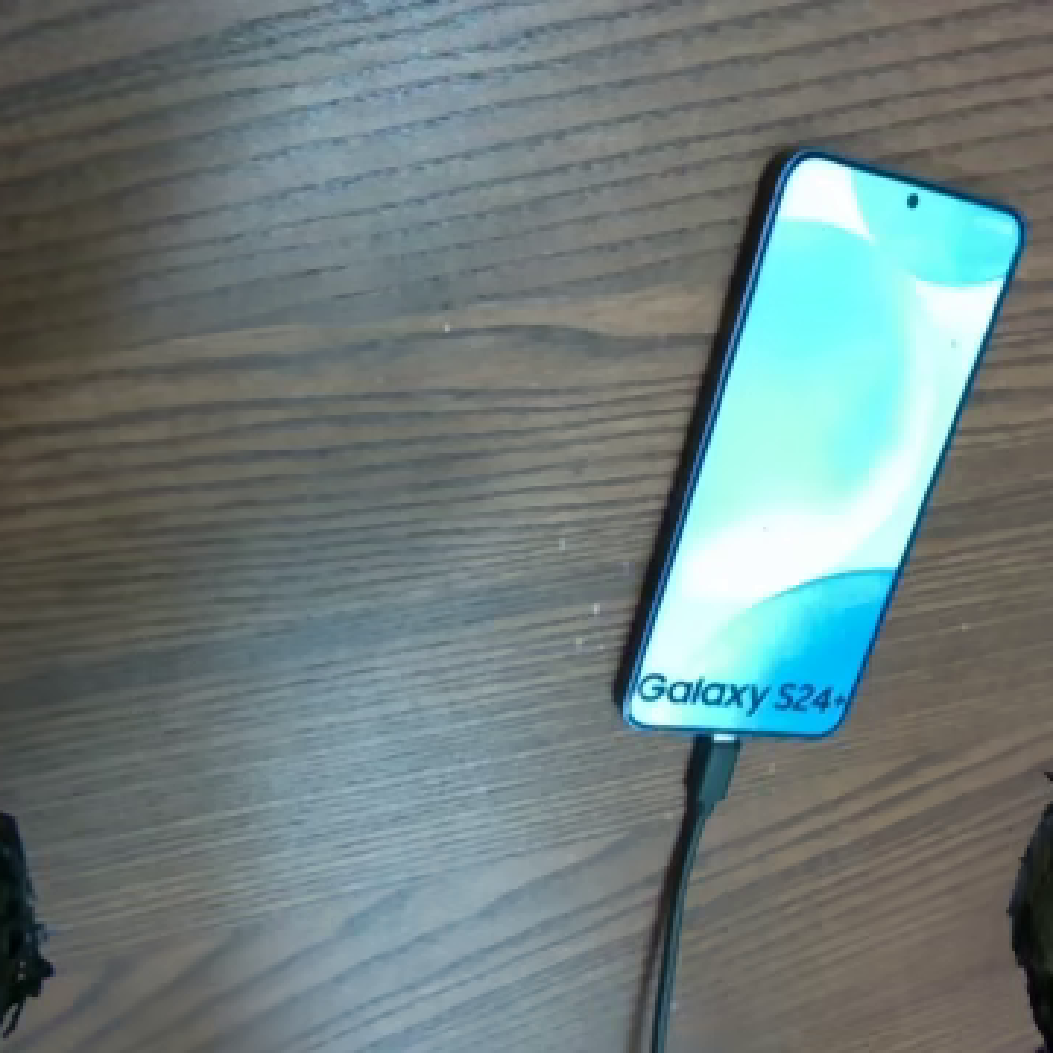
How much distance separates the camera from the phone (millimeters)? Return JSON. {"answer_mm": 236}
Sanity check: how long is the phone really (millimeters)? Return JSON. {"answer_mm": 155}
